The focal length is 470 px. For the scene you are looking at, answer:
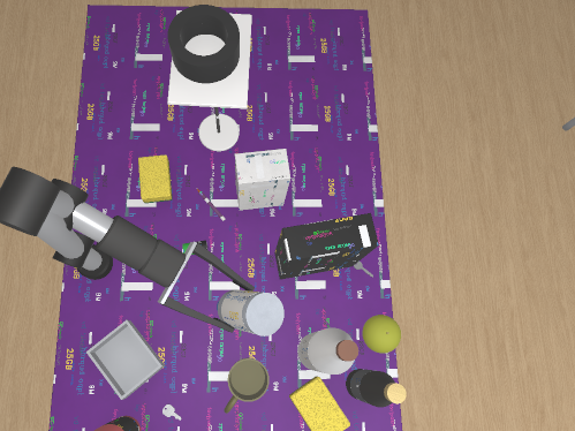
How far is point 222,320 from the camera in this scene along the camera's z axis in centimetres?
78.3

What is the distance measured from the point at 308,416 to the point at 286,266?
0.979ft

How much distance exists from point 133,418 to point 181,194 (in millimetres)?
468

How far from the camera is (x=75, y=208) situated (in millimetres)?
644

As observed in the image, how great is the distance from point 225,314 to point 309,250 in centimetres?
17.8

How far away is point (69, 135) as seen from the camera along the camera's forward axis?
1.864 meters

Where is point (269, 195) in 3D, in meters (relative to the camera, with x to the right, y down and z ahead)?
(-0.038, -0.041, 0.960)

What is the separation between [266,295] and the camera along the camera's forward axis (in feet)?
2.346

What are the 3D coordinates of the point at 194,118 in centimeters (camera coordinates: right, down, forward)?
(-21.5, -22.4, 108.2)

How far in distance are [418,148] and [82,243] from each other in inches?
60.09

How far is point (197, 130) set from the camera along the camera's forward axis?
1.074m

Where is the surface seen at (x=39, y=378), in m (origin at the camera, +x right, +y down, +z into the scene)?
(-0.873, 0.575, 1.596)

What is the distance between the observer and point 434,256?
1.861 metres

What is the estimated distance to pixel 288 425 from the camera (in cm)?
91.3

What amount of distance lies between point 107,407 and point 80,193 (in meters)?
0.478

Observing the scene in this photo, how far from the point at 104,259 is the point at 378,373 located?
574 mm

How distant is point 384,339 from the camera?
91.2cm

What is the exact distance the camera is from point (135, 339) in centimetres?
92.9
